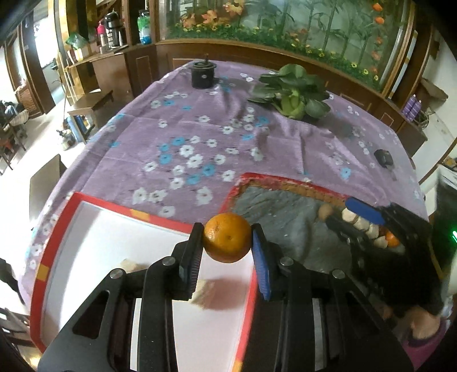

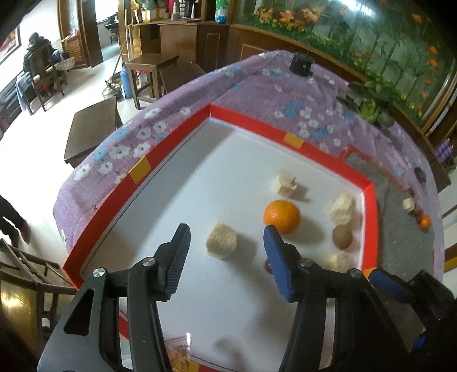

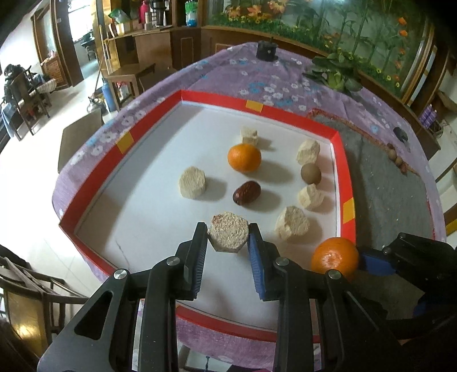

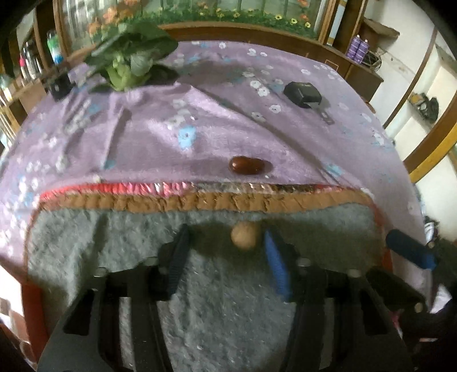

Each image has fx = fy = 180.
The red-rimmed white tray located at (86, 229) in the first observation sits 7.0 inches from the camera.
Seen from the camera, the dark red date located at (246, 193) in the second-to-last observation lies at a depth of 6.1 inches.
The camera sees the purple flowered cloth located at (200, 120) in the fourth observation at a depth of 6.6 inches.
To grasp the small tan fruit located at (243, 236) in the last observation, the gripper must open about 0.8 inches.
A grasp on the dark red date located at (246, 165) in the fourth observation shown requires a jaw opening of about 0.6 inches.
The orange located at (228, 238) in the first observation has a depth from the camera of 4.1 inches.
